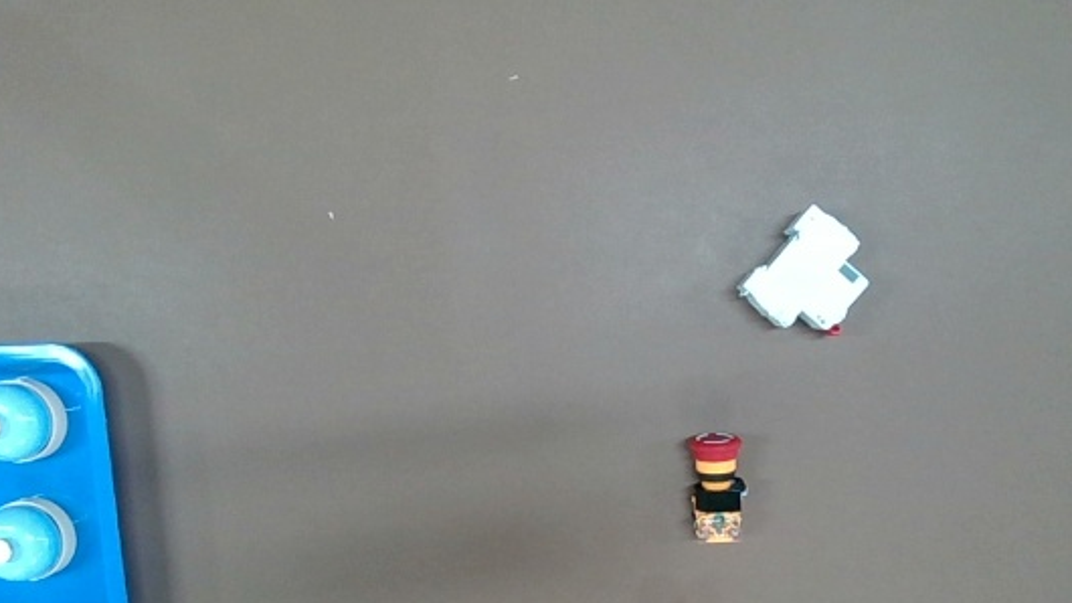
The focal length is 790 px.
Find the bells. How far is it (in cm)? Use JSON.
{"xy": [7, 417], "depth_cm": 56.9}
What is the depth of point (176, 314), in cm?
59.4
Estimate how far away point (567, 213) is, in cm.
57.4
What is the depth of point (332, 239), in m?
0.582
